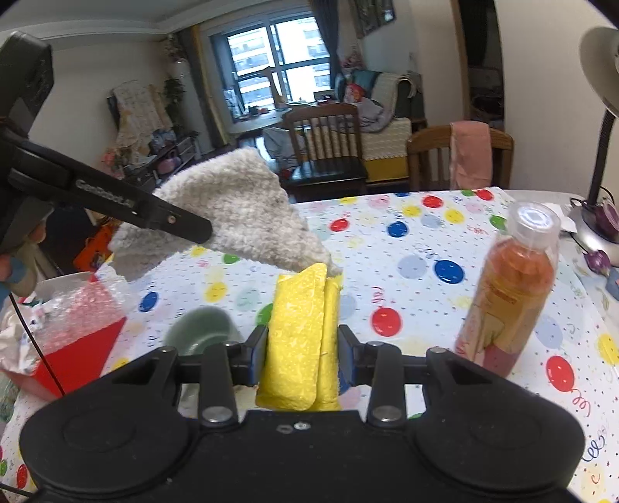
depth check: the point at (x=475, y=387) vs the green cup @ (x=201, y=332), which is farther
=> the green cup @ (x=201, y=332)
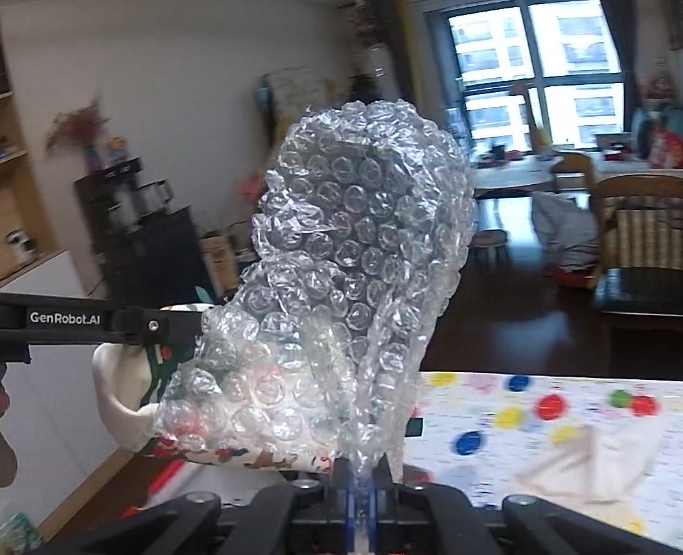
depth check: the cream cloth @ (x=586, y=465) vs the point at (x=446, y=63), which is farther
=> the point at (x=446, y=63)
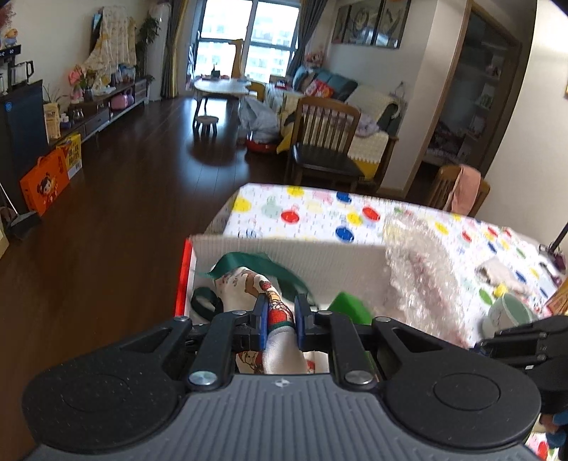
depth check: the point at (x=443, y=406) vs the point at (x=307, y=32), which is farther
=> the point at (x=307, y=32)
